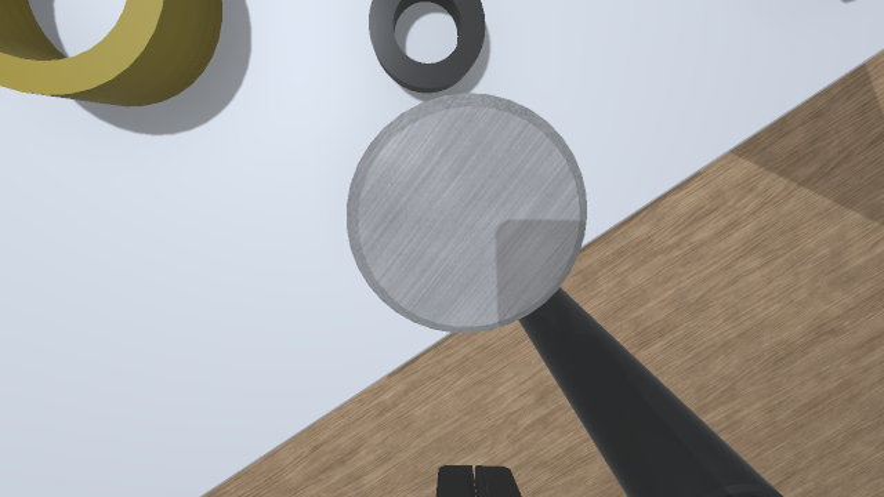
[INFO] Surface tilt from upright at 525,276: 90°
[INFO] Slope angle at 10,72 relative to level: 0°
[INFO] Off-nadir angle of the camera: 14°
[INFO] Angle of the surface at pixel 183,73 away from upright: 0°
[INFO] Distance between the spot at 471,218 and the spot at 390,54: 11 centimeters
